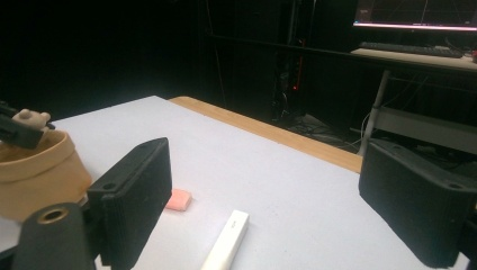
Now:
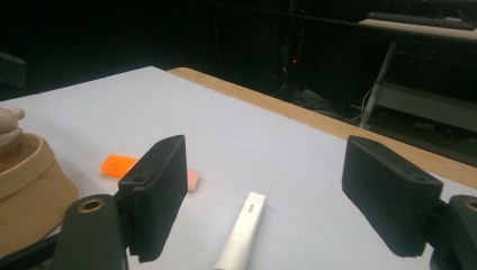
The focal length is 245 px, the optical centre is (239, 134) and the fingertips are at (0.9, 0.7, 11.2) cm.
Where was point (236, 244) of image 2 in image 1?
[216, 257]
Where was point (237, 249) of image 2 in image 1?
[217, 262]
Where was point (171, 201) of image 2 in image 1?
[149, 208]
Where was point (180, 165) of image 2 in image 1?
[161, 171]
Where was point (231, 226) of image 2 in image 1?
[214, 242]
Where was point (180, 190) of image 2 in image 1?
[161, 196]
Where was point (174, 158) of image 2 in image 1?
[154, 162]
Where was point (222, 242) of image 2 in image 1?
[204, 256]
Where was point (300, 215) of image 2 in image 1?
[281, 232]
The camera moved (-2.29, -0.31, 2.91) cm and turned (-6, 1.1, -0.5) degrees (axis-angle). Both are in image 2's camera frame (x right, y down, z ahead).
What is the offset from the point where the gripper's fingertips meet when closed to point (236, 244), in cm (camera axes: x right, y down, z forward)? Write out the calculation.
Same point in image 1: (216, 257)
Lens distortion: small
Without the rotation = (216, 257) rotated by (6, -1.1, 0.5) degrees = (211, 226)
Shift in x = 211 - 236 = -25 px
Pixels from centre = 211 - 239 = -28 px
Depth = (focal length × move right - pixels from centre × move ahead) / shift = (245 × (-2.29) - (-28) × 2.91) / (-25) = (-561.05 - (-81.48)) / (-25) = -479.57 / (-25) = 19.2 cm
Right of the camera = (x - centre x) × depth / focal length = (236 - 239) × 19.2 / 245 = -0.2 cm
Down from the camera = (y - centre y) × depth / focal length = (244 - 134) × 19.2 / 245 = 8.6 cm
Offset = (right, down, depth) - fingertips = (-0.2, 8.6, 19.2) - (0.9, 0.7, 11.2) = (-1.1, 7.9, 8.0) cm
Is that point where the fingertips would close? no
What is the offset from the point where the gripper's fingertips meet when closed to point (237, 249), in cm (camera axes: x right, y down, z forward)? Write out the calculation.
Same point in image 1: (217, 262)
Lens distortion: small
Without the rotation = (217, 262) rotated by (6, -1.1, 0.5) degrees = (212, 231)
Shift in x = 212 - 237 = -25 px
Pixels from centre = 212 - 239 = -27 px
Depth = (focal length × move right - pixels from centre × move ahead) / shift = (245 × (-2.29) - (-27) × 2.91) / (-25) = (-561.05 - (-78.57)) / (-25) = -482.48 / (-25) = 19.3 cm
Right of the camera = (x - centre x) × depth / focal length = (237 - 239) × 19.3 / 245 = -0.2 cm
Down from the camera = (y - centre y) × depth / focal length = (249 - 134) × 19.3 / 245 = 9.1 cm
Offset = (right, down, depth) - fingertips = (-0.2, 9.1, 19.3) - (0.9, 0.7, 11.2) = (-1.1, 8.4, 8.1) cm
Is that point where the fingertips would close? no
